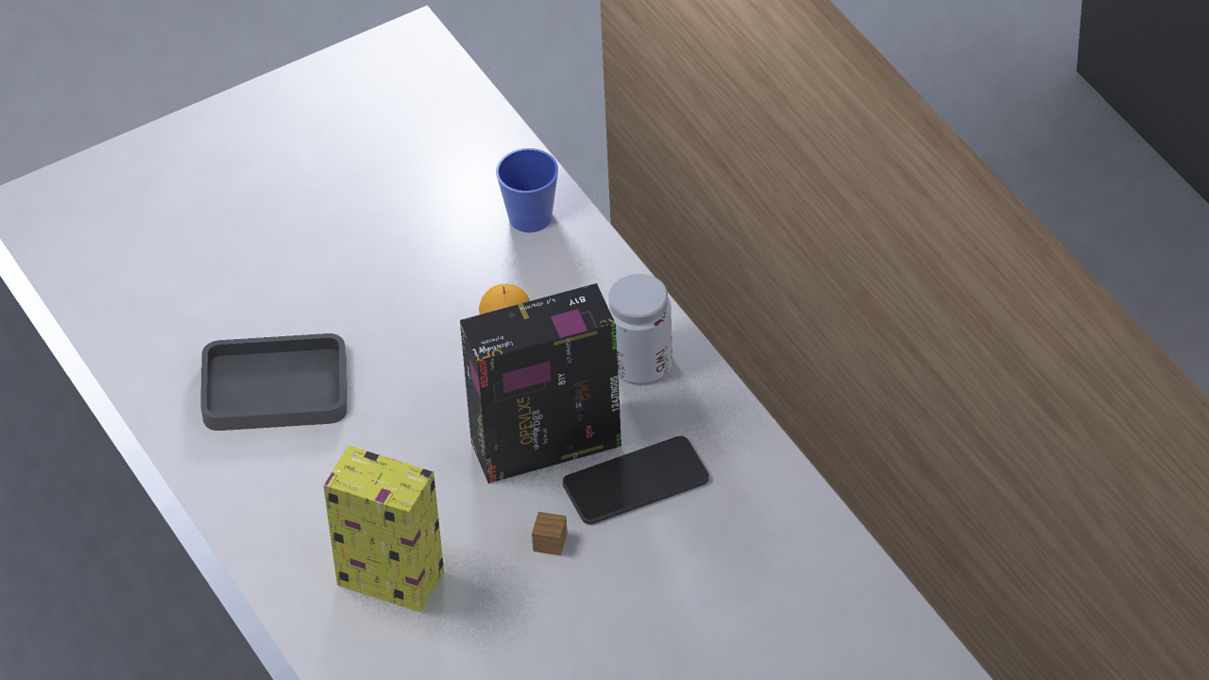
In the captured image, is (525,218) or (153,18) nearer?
(525,218)

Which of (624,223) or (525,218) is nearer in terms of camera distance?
(525,218)

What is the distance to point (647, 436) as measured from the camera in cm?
425.2

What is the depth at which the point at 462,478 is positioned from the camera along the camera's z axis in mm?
4221

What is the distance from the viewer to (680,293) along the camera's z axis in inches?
200.64

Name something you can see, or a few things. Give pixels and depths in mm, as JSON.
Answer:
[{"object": "phone", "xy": [635, 480], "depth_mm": 4200}, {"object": "box", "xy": [384, 528], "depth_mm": 4011}]

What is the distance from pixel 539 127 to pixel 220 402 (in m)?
1.41

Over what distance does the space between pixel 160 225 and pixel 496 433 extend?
1.904ft

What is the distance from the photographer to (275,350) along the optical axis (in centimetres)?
435.0

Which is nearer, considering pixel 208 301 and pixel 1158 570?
pixel 1158 570

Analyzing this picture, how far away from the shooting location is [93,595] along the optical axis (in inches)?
155.01

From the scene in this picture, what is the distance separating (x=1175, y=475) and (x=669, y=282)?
48.73 inches

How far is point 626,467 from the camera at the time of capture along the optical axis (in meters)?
4.21

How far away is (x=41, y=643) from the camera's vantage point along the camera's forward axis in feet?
14.27

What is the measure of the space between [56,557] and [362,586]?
1.076 ft

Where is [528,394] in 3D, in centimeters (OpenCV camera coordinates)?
(-8.2, 5.9, 412.9)

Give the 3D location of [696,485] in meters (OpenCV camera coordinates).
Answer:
(0.101, 0.160, 4.196)

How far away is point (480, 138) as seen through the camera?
457.8 cm
